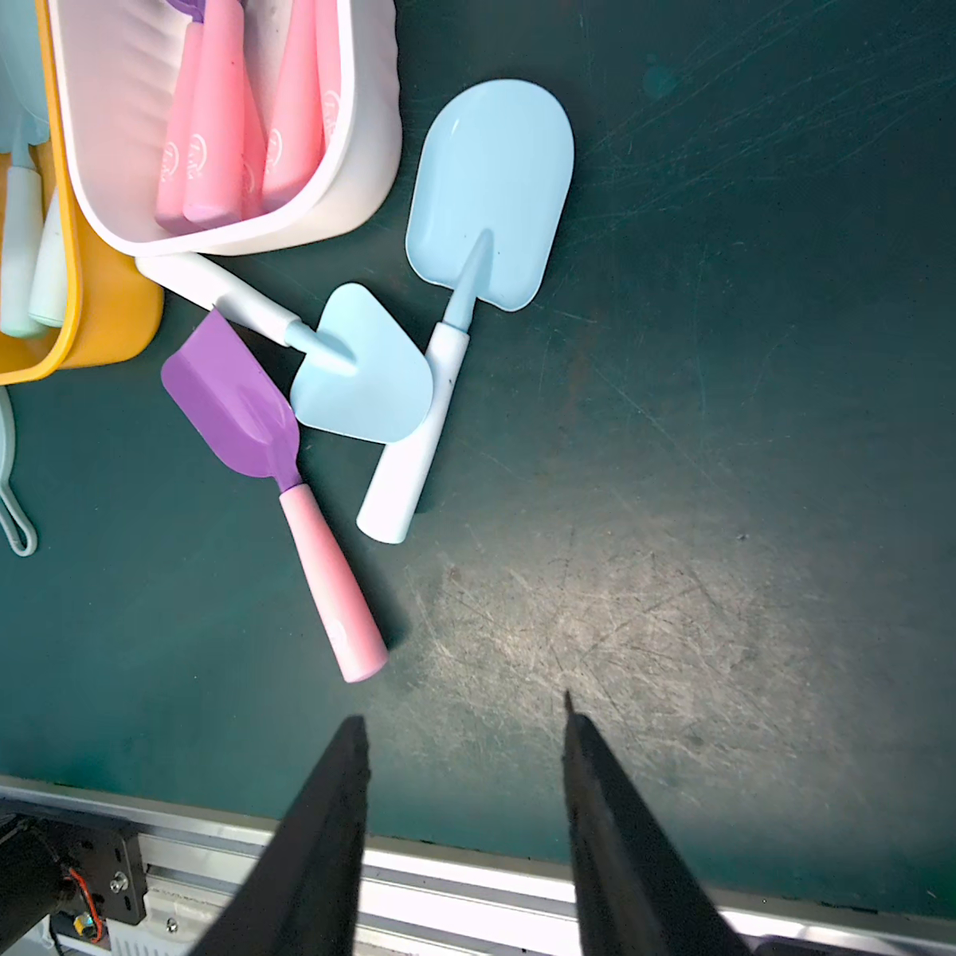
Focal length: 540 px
**Question:** Seen from the camera, does reaching the purple shovel at pixel <217, 383> from its left put the hand between the pale blue plastic toy shovel at pixel <499, 150> and the purple shovel at pixel <217, 383>?
**Answer:** No.

**Question:** If this photo were placed immediately to the left of another photo, would the white storage box at pixel <116, 41> be closer to the join than to this photo's outer edge?
**Answer:** No.

**Question:** If the purple shovel at pixel <217, 383> were reflected across the gripper in the camera view, which side of the gripper would it end up on, right or left?
**Answer:** Right.

